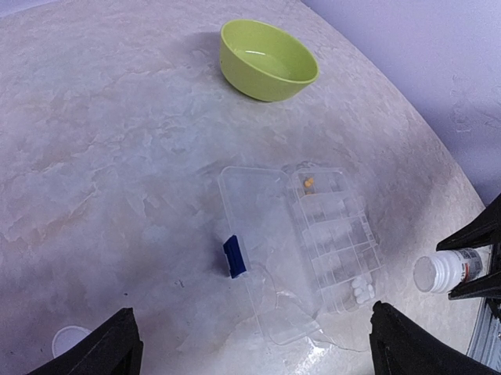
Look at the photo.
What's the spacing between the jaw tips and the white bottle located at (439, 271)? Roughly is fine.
14 centimeters.

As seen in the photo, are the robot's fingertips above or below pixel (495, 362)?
Above.

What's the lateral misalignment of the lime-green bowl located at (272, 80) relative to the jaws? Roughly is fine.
Right 2 centimeters.

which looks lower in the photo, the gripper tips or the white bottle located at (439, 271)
The gripper tips.

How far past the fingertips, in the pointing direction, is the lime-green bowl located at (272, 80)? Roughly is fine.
19 centimeters.

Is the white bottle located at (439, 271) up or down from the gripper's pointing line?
Down.

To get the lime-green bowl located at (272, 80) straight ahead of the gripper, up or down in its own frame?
Up.

